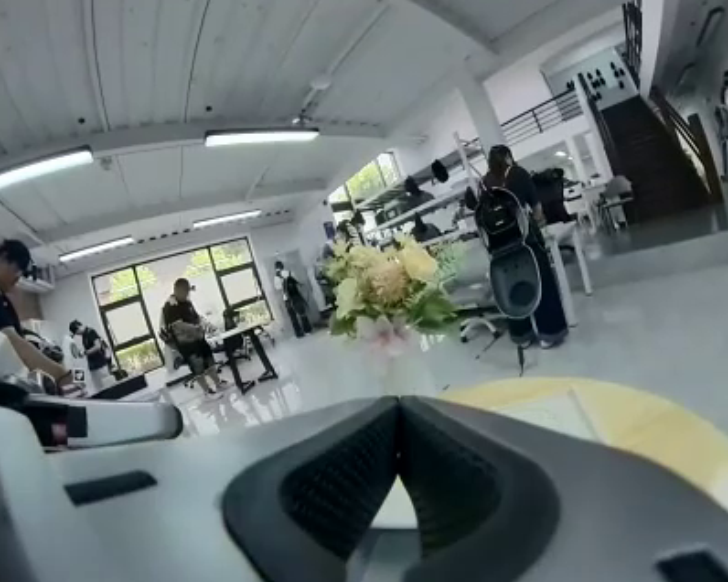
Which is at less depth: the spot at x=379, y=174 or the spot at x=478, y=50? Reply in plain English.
When the spot at x=379, y=174 and the spot at x=478, y=50 are compared by distance to the camera, the closer is the spot at x=478, y=50.

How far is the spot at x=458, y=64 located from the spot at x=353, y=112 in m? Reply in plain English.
Measured in 3D, the distance from the spot at x=458, y=64 to the spot at x=353, y=112 is 1.39 m.

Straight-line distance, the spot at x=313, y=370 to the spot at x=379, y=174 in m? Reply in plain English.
Between the spot at x=313, y=370 and the spot at x=379, y=174, the distance is 3.61 m.

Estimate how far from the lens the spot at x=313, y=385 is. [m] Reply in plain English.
The spot at x=313, y=385 sits 2.87 m from the camera.

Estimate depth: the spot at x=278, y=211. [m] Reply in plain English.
The distance between the lens and the spot at x=278, y=211 is 5.06 m.

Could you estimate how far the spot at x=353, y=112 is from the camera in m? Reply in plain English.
The distance between the lens and the spot at x=353, y=112 is 3.05 m.

